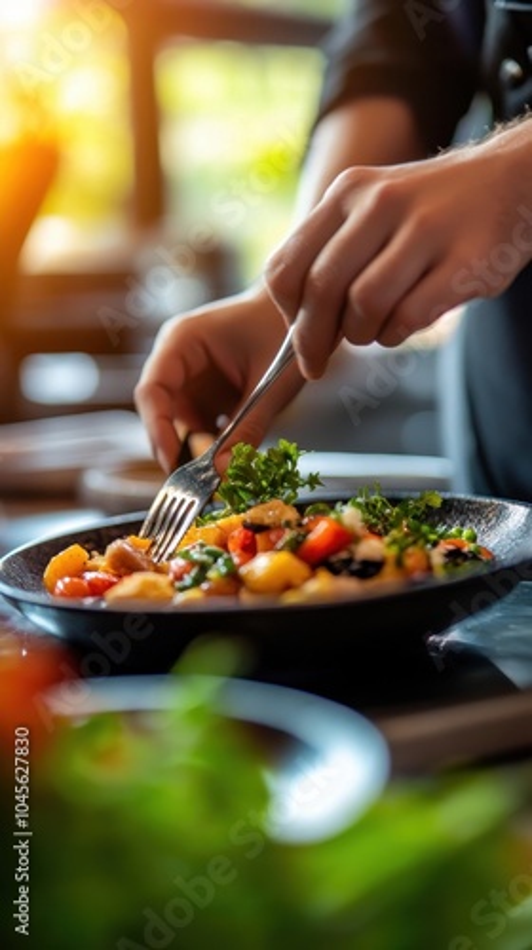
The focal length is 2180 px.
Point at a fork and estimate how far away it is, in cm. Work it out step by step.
Pixel: (200, 474)
Edges: (149, 551), (293, 325)
Span in the image = √((293 − 149)² + (551 − 325)²) = 268 px
Real span ≈ 14.7 cm
Distance = focal length × real span ÷ span in the image = 2180 × 14.7 ÷ 268 = 119.6 cm
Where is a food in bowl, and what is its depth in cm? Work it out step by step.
Pixel: (276, 546)
Edges: (44, 572), (474, 531)
Span in the image = √((474 − 44)² + (572 − 531)²) = 432 px
Real span ≈ 21.3 cm
Distance = focal length × real span ÷ span in the image = 2180 × 21.3 ÷ 432 = 107.5 cm
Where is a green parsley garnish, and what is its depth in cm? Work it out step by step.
Pixel: (265, 475)
Edges: (219, 489), (318, 475)
Span in the image = √((318 − 219)² + (489 − 475)²) = 100 px
Real span ≈ 5.3 cm
Distance = focal length × real span ÷ span in the image = 2180 × 5.3 ÷ 100 = 115.5 cm
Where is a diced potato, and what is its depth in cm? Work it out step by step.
Pixel: (323, 588)
Edges: (282, 597), (363, 582)
Span in the image = √((363 − 282)² + (597 − 582)²) = 82 px
Real span ≈ 3.8 cm
Distance = focal length × real span ÷ span in the image = 2180 × 3.8 ÷ 82 = 101.0 cm
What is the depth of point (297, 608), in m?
0.953
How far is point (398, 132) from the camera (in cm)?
154.8
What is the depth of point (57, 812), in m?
0.650
